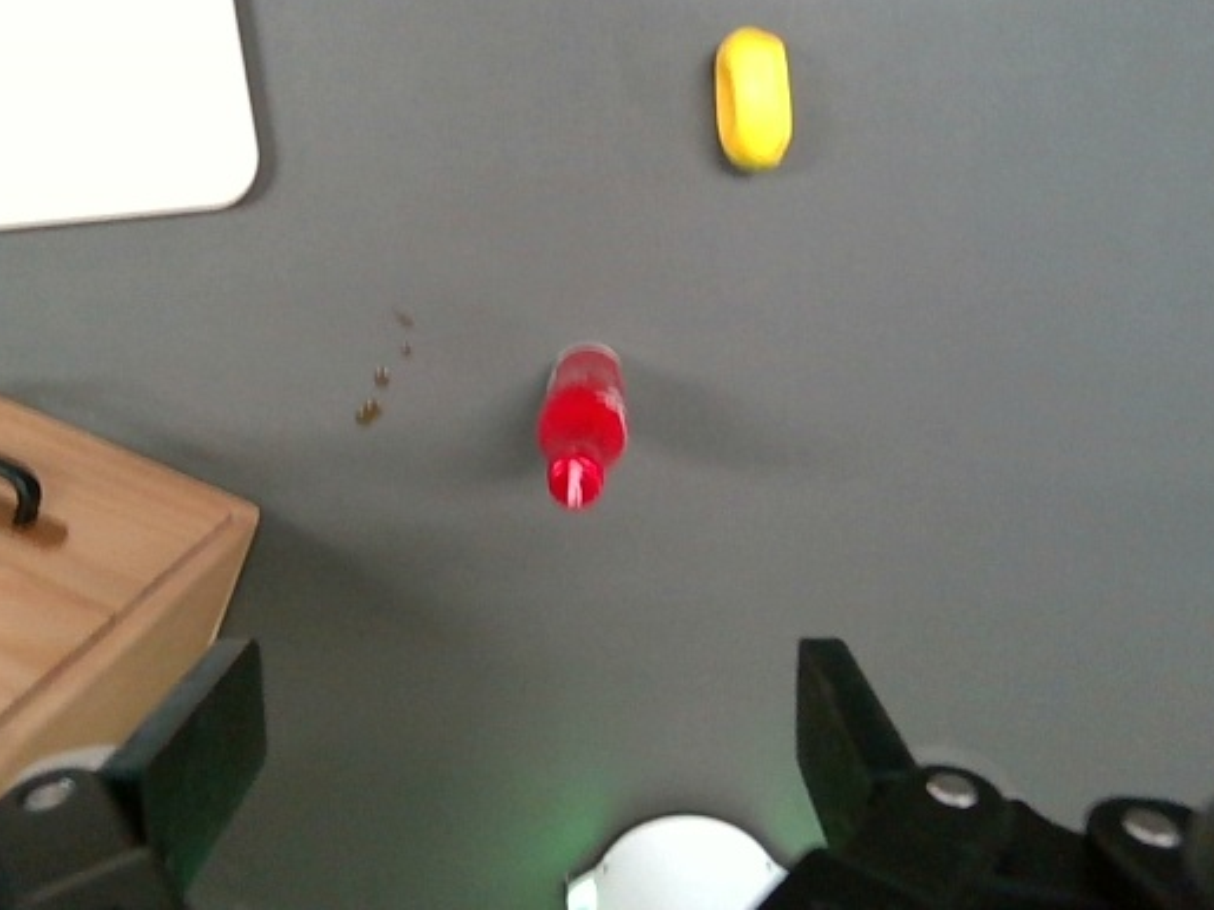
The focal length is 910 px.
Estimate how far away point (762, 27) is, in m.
0.57
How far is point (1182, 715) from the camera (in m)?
0.67
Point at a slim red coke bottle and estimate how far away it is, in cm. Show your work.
Pixel: (583, 420)
Edge pixels: (538, 426), (625, 426)
Apparent size = 625 − 538 = 87 px
True size ≈ 4.8 cm
Depth = focal length × true size ÷ apparent size = 910 × 4.8 ÷ 87 = 50.2 cm
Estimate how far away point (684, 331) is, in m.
0.61
